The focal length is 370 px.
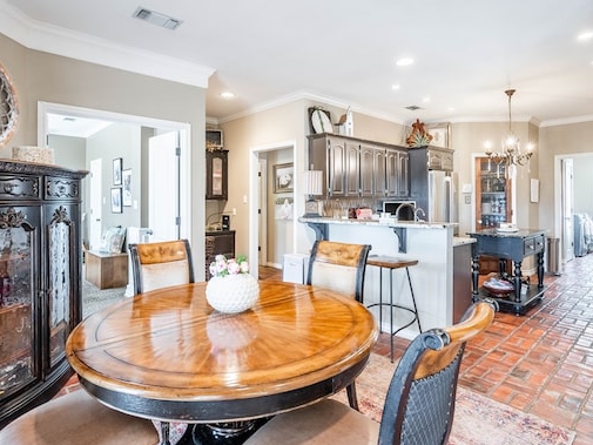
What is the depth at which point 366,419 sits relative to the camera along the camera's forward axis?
1.36 meters

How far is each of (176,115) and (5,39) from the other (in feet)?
5.13

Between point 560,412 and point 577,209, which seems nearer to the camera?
point 560,412

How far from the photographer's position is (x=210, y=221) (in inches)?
256

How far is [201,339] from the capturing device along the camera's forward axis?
135 centimetres

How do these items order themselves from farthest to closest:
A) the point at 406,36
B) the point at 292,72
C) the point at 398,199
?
the point at 398,199 → the point at 292,72 → the point at 406,36

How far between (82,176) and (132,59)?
1.51m

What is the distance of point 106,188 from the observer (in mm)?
6306

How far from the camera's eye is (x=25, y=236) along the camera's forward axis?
2.14 m

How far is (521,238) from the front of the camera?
13.9 feet

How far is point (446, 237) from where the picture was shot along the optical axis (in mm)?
3369

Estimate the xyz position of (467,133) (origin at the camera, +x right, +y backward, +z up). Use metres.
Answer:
(3.01, -6.69, 1.58)

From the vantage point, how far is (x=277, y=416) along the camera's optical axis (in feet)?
4.55

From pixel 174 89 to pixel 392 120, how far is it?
404 centimetres

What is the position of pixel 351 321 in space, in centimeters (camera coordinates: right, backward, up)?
(23, -157, -41)

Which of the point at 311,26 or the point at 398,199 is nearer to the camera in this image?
the point at 311,26

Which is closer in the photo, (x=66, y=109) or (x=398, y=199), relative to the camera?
(x=66, y=109)

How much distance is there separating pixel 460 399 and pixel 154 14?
139 inches

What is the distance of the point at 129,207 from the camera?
18.0 ft

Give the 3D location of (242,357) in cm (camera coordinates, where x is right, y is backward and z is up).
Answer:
(-18, -120, -43)

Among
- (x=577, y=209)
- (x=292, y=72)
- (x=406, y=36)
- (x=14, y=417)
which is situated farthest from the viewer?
(x=577, y=209)

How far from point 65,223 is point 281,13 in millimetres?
2255

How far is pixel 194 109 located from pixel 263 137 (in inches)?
64.9
